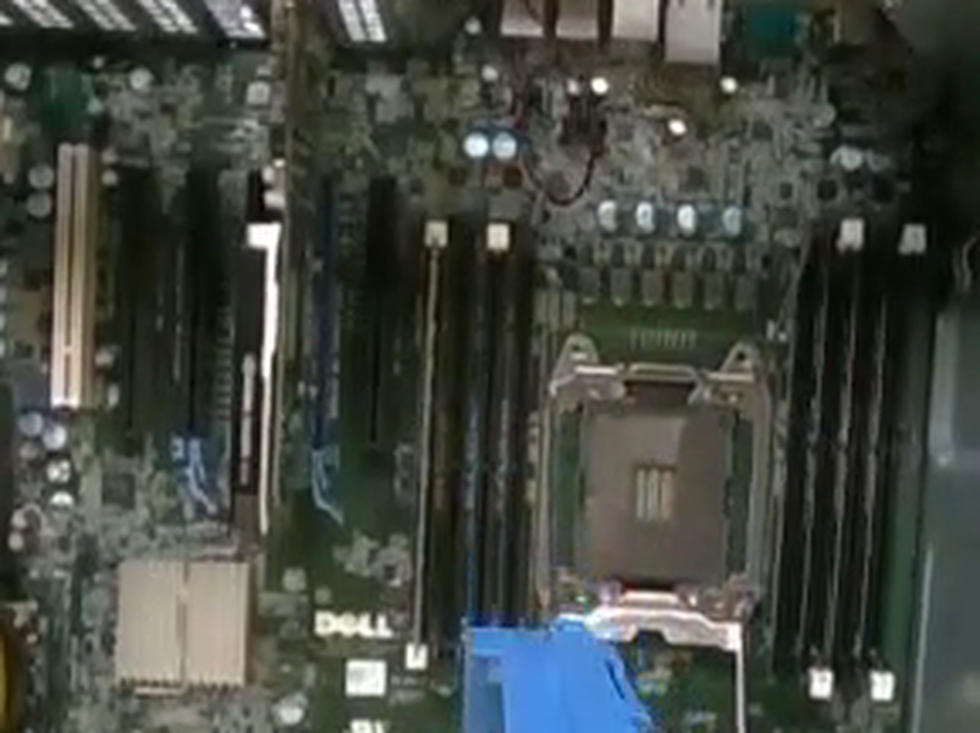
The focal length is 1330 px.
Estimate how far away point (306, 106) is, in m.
0.415
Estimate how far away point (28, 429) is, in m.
0.447
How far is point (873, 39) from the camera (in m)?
0.429
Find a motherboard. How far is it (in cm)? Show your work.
Position in the image: (388, 354)
Endpoints: (16, 470), (918, 458)
Apparent size = √((918 - 16)² + (470 - 458)²) = 902 px
True size ≈ 30.9 cm
Depth = focal length · true size / apparent size = 1330 · 30.9 / 902 = 45.6 cm
